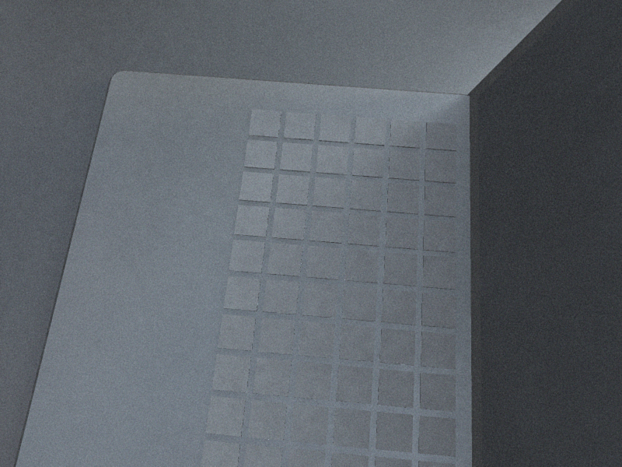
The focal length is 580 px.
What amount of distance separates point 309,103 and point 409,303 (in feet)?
0.401

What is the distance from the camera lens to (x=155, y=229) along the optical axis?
0.962 ft

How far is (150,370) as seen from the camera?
0.269 metres

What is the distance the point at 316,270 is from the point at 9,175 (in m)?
0.179

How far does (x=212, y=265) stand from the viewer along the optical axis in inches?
11.27

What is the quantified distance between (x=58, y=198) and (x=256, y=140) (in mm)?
112

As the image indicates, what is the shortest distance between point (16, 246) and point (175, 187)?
8.9cm

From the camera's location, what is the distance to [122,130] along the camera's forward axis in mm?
313

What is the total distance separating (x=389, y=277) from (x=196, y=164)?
0.384 ft

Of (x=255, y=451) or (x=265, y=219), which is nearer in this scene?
(x=255, y=451)

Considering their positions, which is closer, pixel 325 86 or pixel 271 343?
pixel 271 343

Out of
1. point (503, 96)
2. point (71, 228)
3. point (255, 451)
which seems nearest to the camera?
point (255, 451)

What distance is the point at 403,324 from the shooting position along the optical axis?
275 mm

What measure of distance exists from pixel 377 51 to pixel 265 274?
154 millimetres

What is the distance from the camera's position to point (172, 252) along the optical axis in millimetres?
289

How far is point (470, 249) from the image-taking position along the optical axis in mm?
288

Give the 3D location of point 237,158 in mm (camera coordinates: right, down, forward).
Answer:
(-39, -40, 307)

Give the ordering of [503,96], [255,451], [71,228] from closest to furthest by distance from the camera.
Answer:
[255,451], [503,96], [71,228]

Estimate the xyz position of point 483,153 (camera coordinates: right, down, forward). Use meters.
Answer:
(0.087, -0.040, 0.291)

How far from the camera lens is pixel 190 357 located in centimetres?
27.1

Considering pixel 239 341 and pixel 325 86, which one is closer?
pixel 239 341

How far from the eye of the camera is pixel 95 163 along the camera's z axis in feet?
1.005

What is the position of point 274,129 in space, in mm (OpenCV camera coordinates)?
(-20, -56, 311)
